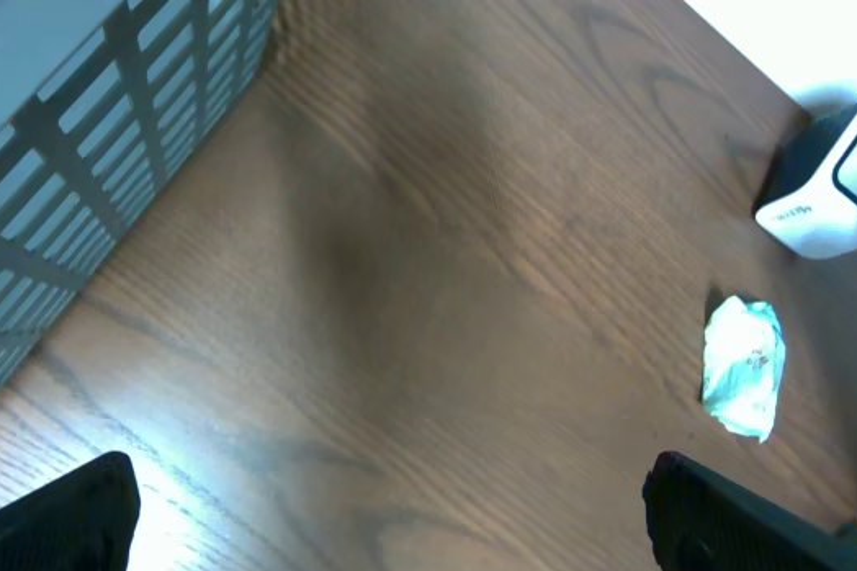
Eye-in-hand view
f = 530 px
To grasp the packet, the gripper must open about 69mm.
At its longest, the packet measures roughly 118mm.
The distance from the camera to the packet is 467mm.
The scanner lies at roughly 447mm from the camera.
